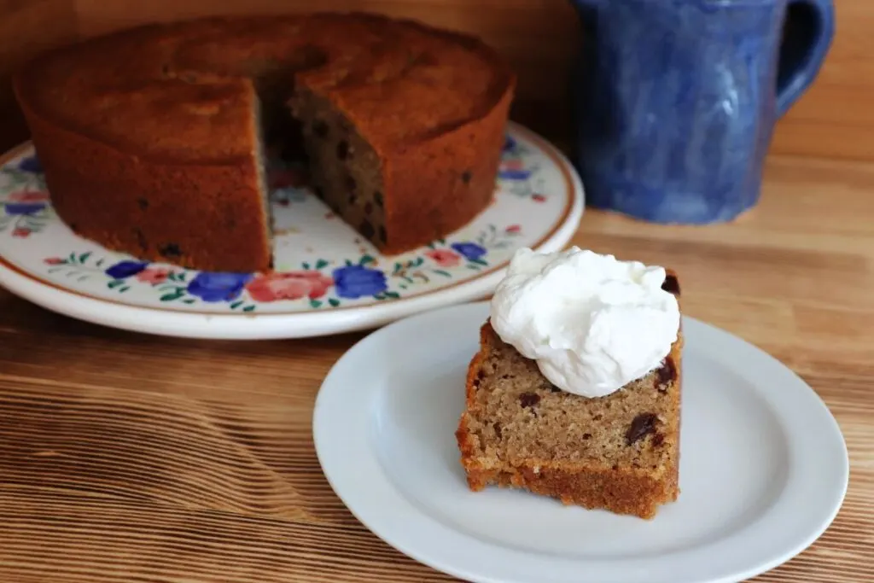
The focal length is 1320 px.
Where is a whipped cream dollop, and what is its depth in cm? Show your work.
Position in the image: (585, 318)
Opposite edges: (493, 297), (675, 339)
Size in the image = sqrt((675 - 493)^2 + (339 - 297)^2) = 187 px
Physical size: about 6.6 cm
Distance = focal length * physical size / size in the image = 1320 * 6.6 / 187 = 46.6 cm
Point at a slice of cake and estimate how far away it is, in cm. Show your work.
Position in the image: (579, 385)
Opposite edges: (573, 503), (584, 253)
Size in the image = sqrt((584 - 573)^2 + (503 - 253)^2) = 250 px
Physical size: about 8.8 cm
Distance = focal length * physical size / size in the image = 1320 * 8.8 / 250 = 46.5 cm
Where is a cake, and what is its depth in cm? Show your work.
Position in the image: (254, 94)
Opposite edges: (34, 142), (506, 118)
Size in the image = sqrt((506 - 34)^2 + (142 - 118)^2) = 473 px
Physical size: about 22.2 cm
Distance = focal length * physical size / size in the image = 1320 * 22.2 / 473 = 62.0 cm
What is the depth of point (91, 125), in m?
0.596
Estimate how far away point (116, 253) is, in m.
0.603
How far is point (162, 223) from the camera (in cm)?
59.0
